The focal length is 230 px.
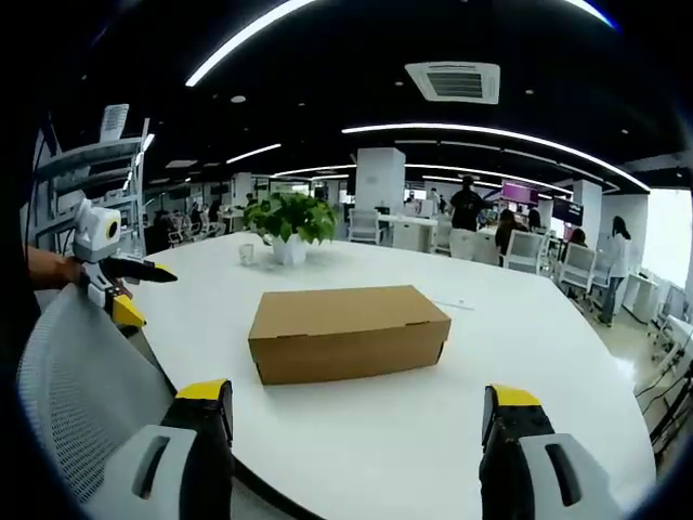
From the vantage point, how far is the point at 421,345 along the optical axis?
0.334 metres

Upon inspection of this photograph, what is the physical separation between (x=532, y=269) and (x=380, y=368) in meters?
2.761

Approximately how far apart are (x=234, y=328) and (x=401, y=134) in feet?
18.076

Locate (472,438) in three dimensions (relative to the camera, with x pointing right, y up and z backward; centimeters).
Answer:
(14.7, -20.2, -21.0)

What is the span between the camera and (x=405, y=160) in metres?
5.632

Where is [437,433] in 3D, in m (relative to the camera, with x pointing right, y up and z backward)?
(0.102, -0.195, -0.226)

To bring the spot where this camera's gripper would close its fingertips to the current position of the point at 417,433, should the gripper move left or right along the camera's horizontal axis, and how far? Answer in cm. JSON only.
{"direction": "right", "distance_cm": 6.5}

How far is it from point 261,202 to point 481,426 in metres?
0.936

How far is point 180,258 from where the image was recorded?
1020 mm

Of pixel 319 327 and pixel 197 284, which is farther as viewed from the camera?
pixel 197 284

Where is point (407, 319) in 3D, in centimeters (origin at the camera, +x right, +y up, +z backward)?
(7.6, -6.0, -33.1)

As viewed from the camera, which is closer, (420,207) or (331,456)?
(331,456)

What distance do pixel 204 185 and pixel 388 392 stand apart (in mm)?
6961

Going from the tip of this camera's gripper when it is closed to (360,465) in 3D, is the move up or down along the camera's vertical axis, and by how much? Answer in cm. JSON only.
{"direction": "down", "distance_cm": 14.9}

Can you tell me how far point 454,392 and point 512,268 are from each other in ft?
8.505

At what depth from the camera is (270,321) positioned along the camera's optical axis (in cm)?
31.1

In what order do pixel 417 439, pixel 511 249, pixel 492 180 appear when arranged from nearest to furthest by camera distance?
pixel 417 439 → pixel 511 249 → pixel 492 180

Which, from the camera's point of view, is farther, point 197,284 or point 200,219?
point 200,219

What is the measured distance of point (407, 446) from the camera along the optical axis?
21.2 centimetres

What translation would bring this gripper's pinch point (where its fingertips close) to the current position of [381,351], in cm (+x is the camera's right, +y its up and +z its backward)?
(2.6, -5.0, -19.2)

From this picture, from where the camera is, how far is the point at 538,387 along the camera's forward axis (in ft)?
0.876

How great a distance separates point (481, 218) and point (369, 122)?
2.677 meters

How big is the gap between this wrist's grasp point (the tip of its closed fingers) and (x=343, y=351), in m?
0.185

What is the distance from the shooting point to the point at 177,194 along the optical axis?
446.1 cm

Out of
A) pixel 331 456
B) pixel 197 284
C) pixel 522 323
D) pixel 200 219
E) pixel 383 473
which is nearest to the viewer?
pixel 383 473

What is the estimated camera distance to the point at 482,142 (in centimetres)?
401.4

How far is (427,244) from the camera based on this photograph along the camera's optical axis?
3.458 m
